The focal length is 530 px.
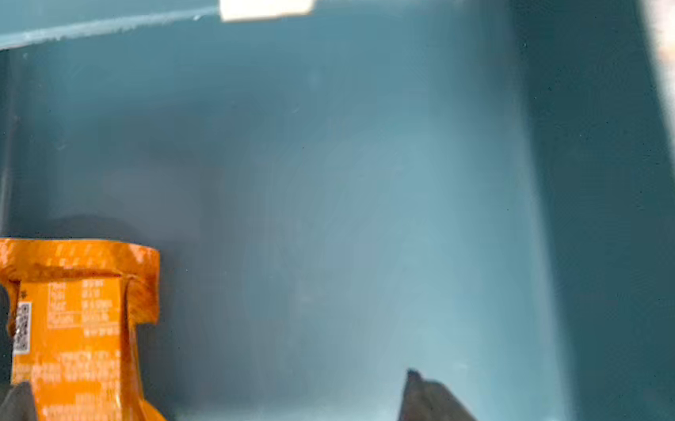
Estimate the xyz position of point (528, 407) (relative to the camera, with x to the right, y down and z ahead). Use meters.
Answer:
(0.052, 0.052, 0.186)

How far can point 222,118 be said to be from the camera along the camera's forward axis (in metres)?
0.18

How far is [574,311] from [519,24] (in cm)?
8.7

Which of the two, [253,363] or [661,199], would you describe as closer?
[661,199]

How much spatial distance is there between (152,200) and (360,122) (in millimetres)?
76

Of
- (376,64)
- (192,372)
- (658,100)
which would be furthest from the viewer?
(376,64)

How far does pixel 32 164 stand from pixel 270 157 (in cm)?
8.4

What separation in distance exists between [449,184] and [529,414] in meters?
0.07

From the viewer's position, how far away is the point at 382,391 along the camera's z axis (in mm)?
179

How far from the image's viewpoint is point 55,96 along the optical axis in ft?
0.56

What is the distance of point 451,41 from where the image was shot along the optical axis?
0.20 metres

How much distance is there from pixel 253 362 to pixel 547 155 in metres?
0.11

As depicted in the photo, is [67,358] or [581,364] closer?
[67,358]

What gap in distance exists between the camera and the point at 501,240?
192 millimetres

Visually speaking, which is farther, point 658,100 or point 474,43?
point 474,43

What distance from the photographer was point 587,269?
17.9 cm

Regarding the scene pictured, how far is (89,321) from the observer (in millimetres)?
148

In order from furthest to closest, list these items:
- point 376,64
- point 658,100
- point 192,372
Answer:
point 376,64 > point 192,372 > point 658,100

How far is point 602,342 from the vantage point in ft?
0.58

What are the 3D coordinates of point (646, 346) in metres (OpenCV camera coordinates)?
(0.073, 0.029, 0.162)

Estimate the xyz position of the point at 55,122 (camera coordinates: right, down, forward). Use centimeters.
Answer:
(-10.0, -2.8, 17.0)

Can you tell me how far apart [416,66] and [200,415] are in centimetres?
13.0

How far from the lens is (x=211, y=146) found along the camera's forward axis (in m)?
0.18
